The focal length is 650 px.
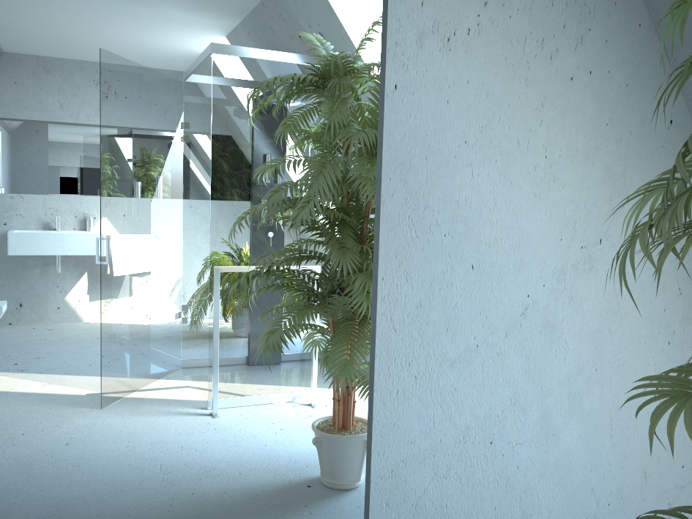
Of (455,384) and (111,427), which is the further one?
(455,384)

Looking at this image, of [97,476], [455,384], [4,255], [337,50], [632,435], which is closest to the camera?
[4,255]

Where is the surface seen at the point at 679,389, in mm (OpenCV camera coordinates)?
(420, 164, 811)

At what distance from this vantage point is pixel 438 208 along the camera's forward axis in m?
1.73

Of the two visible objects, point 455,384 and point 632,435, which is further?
point 632,435

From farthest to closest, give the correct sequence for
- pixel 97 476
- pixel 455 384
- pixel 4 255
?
1. pixel 455 384
2. pixel 97 476
3. pixel 4 255

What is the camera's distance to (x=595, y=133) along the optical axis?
6.28 ft

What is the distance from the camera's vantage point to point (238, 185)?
1.54 metres

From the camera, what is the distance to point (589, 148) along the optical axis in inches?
75.1

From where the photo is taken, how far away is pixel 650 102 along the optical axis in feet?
6.51

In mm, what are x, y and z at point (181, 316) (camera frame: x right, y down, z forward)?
(-381, 133, 1512)

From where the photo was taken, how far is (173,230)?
1.49 meters

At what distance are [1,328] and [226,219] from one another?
527 millimetres

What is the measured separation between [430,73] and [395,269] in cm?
52

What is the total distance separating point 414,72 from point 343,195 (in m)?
0.37

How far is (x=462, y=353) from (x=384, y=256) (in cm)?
37

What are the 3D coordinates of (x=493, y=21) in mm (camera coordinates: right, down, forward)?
(397, -639, 1743)

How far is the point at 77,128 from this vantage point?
1.39 meters

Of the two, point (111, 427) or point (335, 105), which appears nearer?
point (111, 427)

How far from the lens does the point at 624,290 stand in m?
2.01

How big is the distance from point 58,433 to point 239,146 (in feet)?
2.49

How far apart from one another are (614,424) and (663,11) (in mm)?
1265

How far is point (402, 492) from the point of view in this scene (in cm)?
177
